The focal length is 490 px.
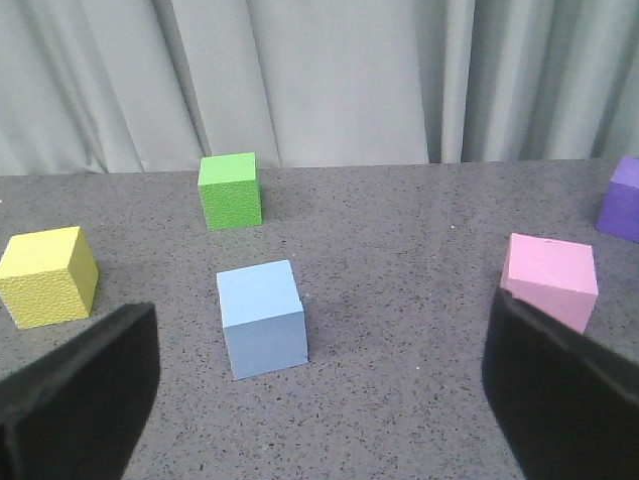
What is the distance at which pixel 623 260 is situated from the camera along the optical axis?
1.569 feet

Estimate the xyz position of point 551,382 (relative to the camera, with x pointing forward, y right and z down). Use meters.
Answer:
(0.081, 0.037, 0.023)

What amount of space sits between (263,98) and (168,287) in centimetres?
25.9

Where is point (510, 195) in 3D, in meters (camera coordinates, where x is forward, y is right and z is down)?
(0.578, 0.223, -0.053)

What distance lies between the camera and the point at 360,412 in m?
0.367

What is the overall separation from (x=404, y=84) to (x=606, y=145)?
29.8 cm

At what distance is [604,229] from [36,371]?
0.552 meters

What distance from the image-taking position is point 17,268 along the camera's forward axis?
0.421m

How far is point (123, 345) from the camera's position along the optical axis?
0.085 meters

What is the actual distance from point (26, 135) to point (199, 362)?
43.4 cm

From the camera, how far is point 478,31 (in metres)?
0.583

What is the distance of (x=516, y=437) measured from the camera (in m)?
0.091

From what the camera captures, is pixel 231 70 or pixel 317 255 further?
pixel 231 70

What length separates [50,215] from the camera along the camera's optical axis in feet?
1.948

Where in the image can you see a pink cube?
(552,281)

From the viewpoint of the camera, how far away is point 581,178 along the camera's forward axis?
597 millimetres

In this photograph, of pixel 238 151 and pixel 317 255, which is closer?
pixel 317 255

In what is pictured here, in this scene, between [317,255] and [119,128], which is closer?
[317,255]
